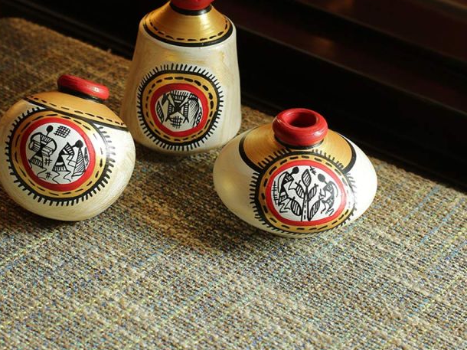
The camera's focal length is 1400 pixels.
Measure longest side of the white pot body at (301, 168).

It's about 8.0 centimetres long.

